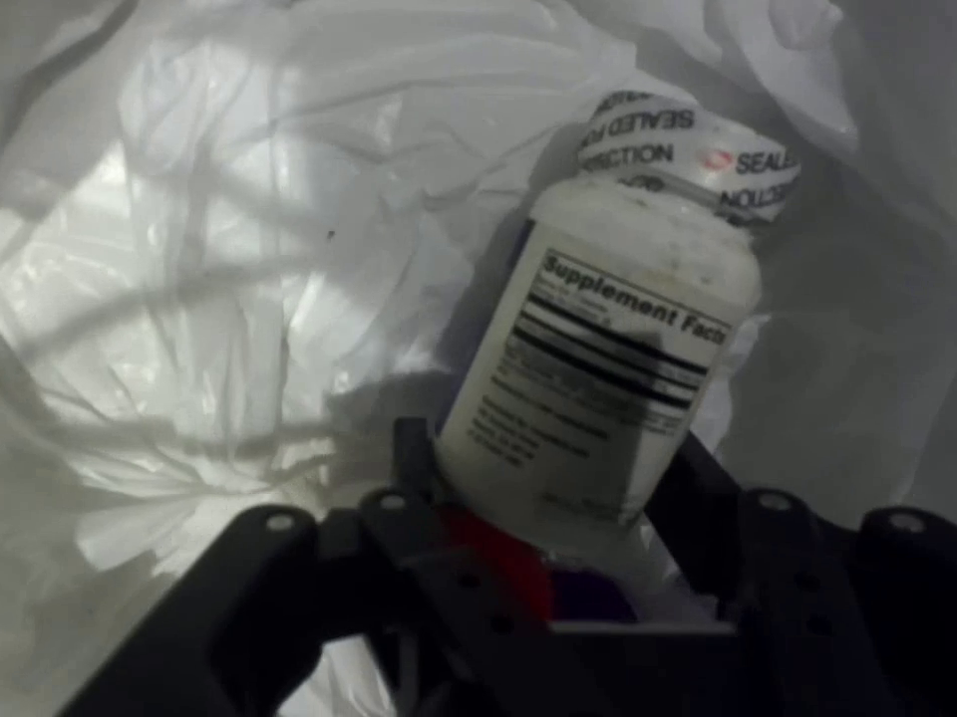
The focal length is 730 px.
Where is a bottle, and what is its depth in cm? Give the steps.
Pixel: (630, 295)
Edge pixels: (506, 530), (714, 115)
Apparent span = √((714 − 506)² + (530 − 115)²) = 464 px
Real span ≈ 8.5 cm
Distance from the camera = focal length × real span ÷ apparent span = 730 × 8.5 ÷ 464 = 13.4 cm
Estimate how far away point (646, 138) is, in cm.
13.3
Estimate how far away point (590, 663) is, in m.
0.089
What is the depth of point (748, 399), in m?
0.188
